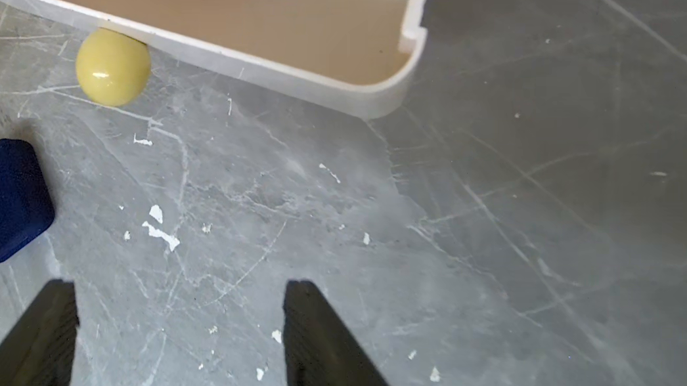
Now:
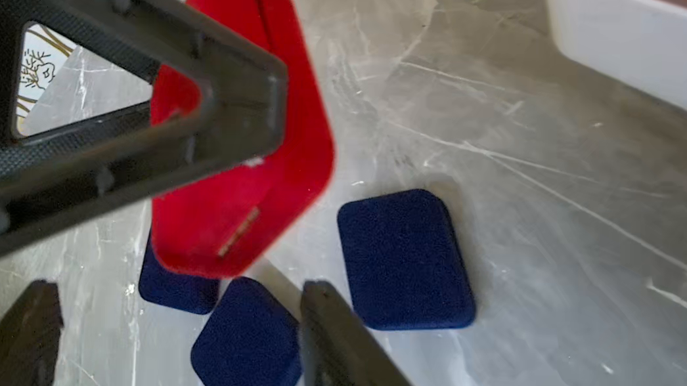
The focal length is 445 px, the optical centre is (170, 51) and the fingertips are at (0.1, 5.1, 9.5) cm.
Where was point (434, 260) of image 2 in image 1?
[11, 191]
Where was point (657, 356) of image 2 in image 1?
[141, 183]
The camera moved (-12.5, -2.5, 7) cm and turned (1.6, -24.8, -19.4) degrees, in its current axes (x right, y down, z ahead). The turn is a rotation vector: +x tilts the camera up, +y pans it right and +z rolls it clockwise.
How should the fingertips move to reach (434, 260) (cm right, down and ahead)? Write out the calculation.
In image 1: (11, 191)
Lens distortion: small
Without the rotation = (11, 191) rotated by (-1.6, 24.8, 19.4) degrees = (170, 168)
Disparity in x = 170 - 434 = -264 px
Pixels from centre = 170 - 170 = 0 px
Depth = (focal length · move right - pixels from centre · move ahead) / disparity = (445 · (-12.5) - 0 · 7) / (-264) = (-5562.5 - 0) / (-264) = -5562.5 / (-264) = 21.1 cm
Right of the camera ≈ 12.5 cm
Down from the camera ≈ 9.3 cm
Offset = (right, down, depth) - fingertips = (12.5, 9.3, 21.1) - (0.1, 5.1, 9.5) = (12.4, 4.2, 11.6) cm
If I closed now, would that point be between the fingertips? no
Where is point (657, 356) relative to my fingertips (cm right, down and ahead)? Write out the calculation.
In image 1: (141, 183)
Lens distortion: small
Without the rotation = (141, 183) rotated by (-1.6, 24.8, 19.4) degrees = (289, 219)
Disparity in x = 289 - 657 = -368 px
Pixels from centre = 289 - 170 = 119 px
Depth = (focal length · move right - pixels from centre · move ahead) / disparity = (445 · (-12.5) - 119 · 7) / (-368) = (-5562.5 - 833) / (-368) = -6395.5 / (-368) = 17.4 cm
Right of the camera ≈ 19.1 cm
Down from the camera ≈ 11.2 cm
Offset = (right, down, depth) - fingertips = (19.1, 11.2, 17.4) - (0.1, 5.1, 9.5) = (19.0, 6.1, 7.9) cm
If I closed now, would that point be between the fingertips? no
